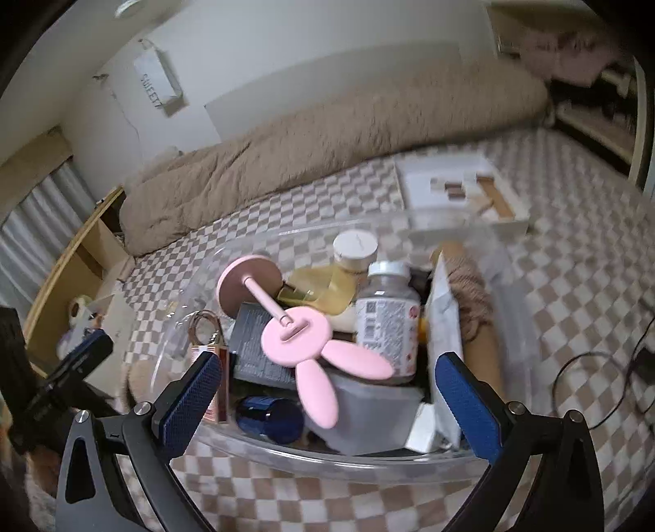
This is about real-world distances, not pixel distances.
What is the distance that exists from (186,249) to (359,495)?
2.746 feet

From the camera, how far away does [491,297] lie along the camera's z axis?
211 millimetres

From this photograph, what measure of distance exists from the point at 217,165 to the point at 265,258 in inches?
27.01

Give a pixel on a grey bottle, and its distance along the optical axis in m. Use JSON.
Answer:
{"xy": [387, 315], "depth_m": 0.224}

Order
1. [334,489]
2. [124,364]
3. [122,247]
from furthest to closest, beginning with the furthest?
[122,247] > [124,364] > [334,489]

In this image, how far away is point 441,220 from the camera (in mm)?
278

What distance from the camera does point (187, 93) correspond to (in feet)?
2.221

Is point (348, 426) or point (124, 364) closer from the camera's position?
point (348, 426)

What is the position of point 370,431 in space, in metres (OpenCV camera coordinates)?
(0.035, 0.135, 0.194)

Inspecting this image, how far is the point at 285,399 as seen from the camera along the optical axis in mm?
220

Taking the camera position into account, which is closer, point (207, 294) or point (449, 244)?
point (449, 244)

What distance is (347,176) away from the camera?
716 millimetres

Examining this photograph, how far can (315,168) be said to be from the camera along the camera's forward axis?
2.385 ft

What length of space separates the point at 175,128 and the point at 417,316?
3.724ft

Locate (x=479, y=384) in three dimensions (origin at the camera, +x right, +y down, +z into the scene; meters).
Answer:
(0.057, 0.041, 0.080)

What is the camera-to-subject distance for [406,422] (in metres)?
0.207

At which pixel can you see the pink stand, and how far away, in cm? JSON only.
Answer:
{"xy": [303, 336], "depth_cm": 23.4}

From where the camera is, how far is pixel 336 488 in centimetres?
25.6

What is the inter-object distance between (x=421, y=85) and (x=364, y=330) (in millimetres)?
899
